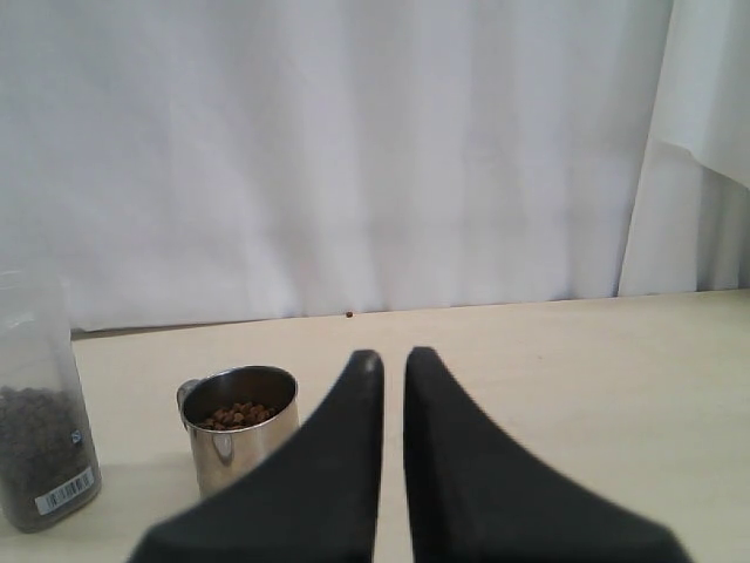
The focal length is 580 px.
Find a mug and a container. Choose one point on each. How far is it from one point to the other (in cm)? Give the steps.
Mug: pixel (225, 454), depth ≈ 38.8 cm
Container: pixel (50, 475), depth ≈ 40.6 cm
Gap across the image ≈ 12.7 cm
Depth gap = 40.6 - 38.8 = 1.8 cm
Straight-line distance = √(gap across the image² + depth gap²) = √(12.7² + 1.8²) = 12.8 cm
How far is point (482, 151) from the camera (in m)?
0.676
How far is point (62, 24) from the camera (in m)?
0.592
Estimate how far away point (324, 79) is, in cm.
63.1
